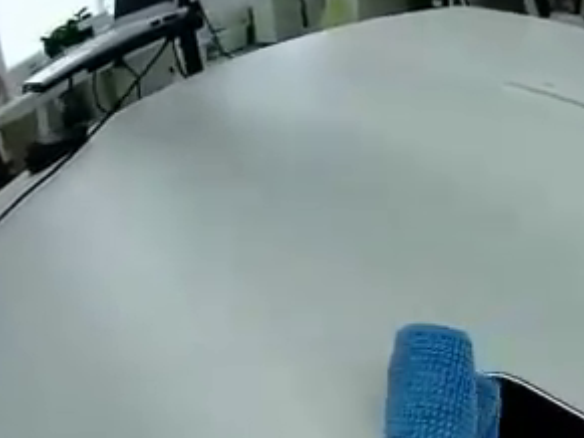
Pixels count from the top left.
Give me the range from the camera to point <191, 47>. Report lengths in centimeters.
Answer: 83.8
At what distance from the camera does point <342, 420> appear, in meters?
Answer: 0.144
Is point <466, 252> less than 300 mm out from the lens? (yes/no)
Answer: yes
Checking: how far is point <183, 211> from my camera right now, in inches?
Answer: 11.7
